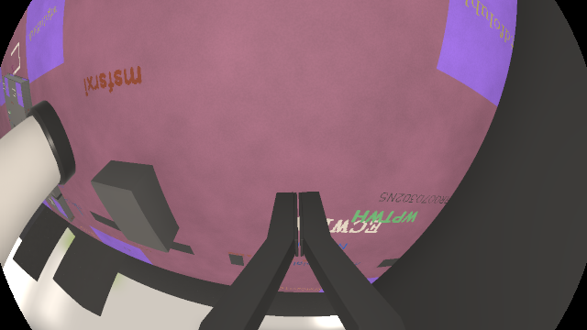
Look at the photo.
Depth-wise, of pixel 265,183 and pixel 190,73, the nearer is pixel 190,73.
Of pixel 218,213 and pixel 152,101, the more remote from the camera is pixel 218,213.
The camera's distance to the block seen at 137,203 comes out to 8 cm.
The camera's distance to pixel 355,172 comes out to 10 cm.
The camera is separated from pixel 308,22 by 6 cm.
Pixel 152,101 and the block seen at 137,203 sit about 6 cm from each other.
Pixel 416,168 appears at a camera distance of 10 cm.
